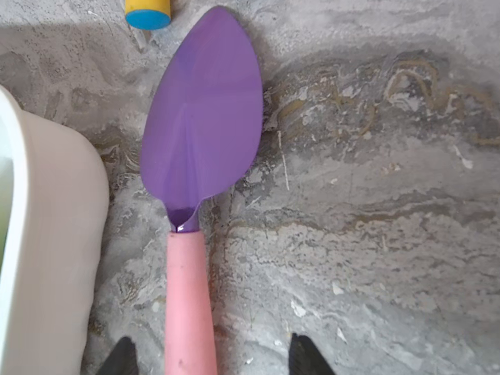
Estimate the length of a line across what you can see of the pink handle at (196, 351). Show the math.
True size ≈ 2.2 cm
Edges: (165, 353), (215, 351)
Size in pixels = √((215 - 165)² + (353 - 351)²) = 50 px
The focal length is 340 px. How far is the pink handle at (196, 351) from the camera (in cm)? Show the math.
Distance = focal length · true size / size in pixels = 340 · 2.2 / 50 = 15.0 cm
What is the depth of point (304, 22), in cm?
16.8
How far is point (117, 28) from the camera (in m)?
0.220
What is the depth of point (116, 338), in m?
0.195
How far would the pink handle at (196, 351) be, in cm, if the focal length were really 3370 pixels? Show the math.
Distance = focal length · true size / size in pixels = 3370 · 2.2 / 50 = 148.3 cm
